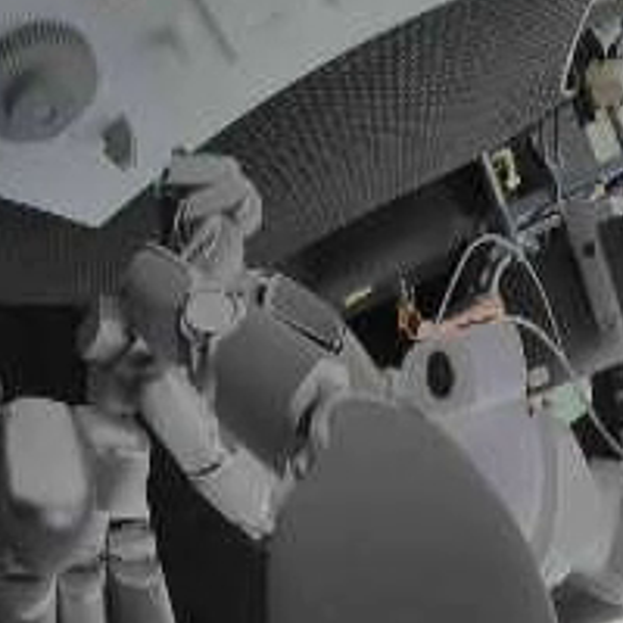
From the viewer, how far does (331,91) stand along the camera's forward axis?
1.123ft

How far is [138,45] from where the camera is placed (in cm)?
20.1

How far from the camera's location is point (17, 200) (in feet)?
0.792

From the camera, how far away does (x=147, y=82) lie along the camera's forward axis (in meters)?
0.229

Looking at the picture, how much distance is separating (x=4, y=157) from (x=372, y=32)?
24.8 cm

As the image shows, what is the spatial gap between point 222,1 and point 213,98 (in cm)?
7.9

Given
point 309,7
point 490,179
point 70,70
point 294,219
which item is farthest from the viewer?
point 490,179

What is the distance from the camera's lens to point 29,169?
0.227 metres

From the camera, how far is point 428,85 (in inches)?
15.49

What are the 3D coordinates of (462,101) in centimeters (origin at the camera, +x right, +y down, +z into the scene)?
(16.9, -18.5, 45.1)

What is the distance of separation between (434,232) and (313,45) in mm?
1173

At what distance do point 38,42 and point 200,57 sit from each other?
0.100 m

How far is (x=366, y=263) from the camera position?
1.406 m

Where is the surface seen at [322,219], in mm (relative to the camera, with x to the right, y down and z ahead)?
(18, -107, 628)

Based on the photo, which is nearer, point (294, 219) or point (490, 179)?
point (294, 219)

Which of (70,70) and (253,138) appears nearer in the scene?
(70,70)

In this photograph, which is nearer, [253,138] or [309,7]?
[309,7]

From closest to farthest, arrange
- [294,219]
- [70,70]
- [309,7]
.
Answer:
1. [70,70]
2. [309,7]
3. [294,219]

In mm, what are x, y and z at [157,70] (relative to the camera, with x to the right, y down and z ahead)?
(-80, -116, 226)

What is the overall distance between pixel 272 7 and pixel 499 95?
13.48 inches

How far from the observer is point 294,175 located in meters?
0.457

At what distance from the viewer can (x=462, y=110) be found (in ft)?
1.558

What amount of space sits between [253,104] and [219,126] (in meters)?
0.029
